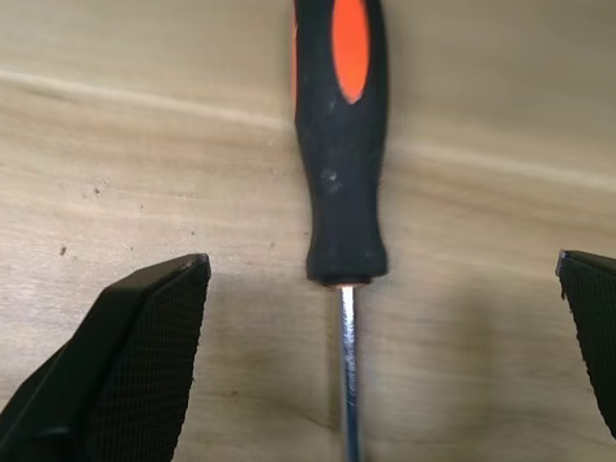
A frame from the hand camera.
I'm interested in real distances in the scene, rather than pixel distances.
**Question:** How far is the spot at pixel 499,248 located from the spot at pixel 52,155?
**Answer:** 126 mm.

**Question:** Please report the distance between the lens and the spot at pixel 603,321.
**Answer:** 84 mm.

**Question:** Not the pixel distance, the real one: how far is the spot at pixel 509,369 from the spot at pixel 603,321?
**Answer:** 53 mm.

